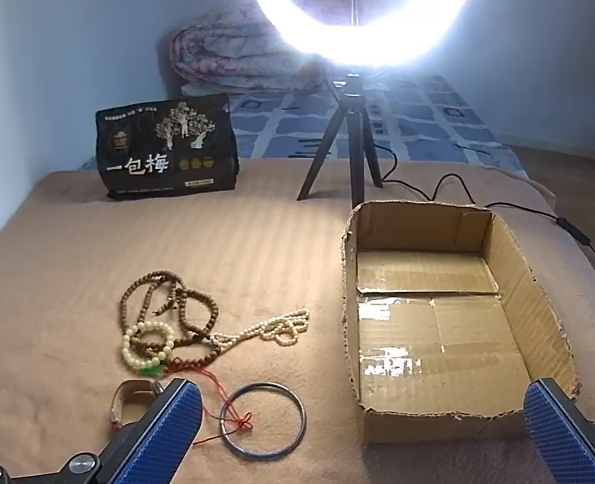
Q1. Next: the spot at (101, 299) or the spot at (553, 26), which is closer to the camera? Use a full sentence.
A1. Looking at the spot at (101, 299) and the spot at (553, 26), what sits nearer the lens is the spot at (101, 299).

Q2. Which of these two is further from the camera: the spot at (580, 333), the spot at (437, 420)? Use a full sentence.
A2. For the spot at (580, 333) versus the spot at (437, 420), the deeper object is the spot at (580, 333).

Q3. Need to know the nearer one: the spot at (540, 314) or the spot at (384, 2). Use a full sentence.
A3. Of the spot at (540, 314) and the spot at (384, 2), nearest the camera position is the spot at (540, 314).

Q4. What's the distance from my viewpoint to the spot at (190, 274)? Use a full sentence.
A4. The camera sees the spot at (190, 274) at a depth of 43.6 cm.

